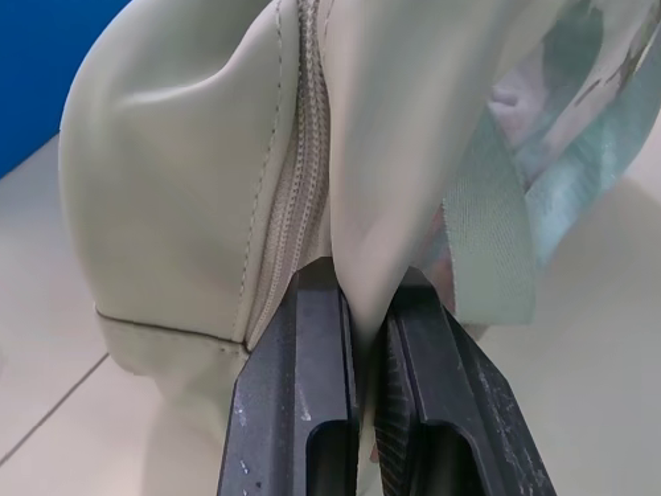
(1) At what distance from the camera does the spot at <388, 446> appear (centimeters)?
Solution: 7.2
(2) What distance is there between the spot at <300, 93> and the spot at <157, 259> (centimeters)?
Solution: 5.1
(3) So which is further, the spot at <147, 86> or the spot at <259, 408>?
Solution: spot at <147, 86>
(4) Which sits closer to the camera, the spot at <300, 93> or the spot at <157, 259>, in this frame?
Solution: spot at <300, 93>
(5) Estimate how far the spot at <165, 175> lies from the spot at <147, 86> in the physical scene. (Unit: centimeters)
Solution: 1.8
